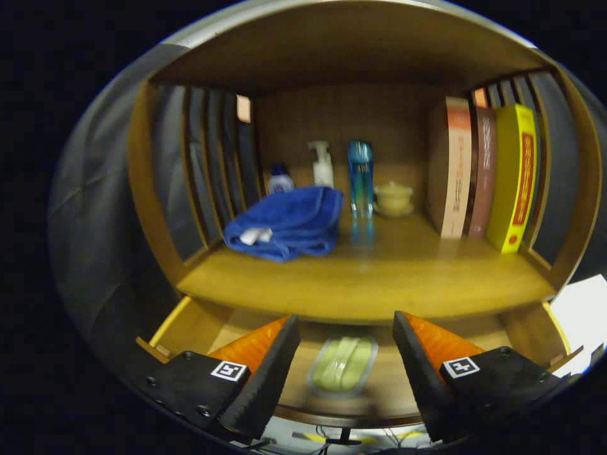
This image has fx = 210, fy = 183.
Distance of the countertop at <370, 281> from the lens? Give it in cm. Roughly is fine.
about 23 cm
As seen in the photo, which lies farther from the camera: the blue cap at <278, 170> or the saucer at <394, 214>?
the blue cap
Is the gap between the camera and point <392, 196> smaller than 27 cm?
nope
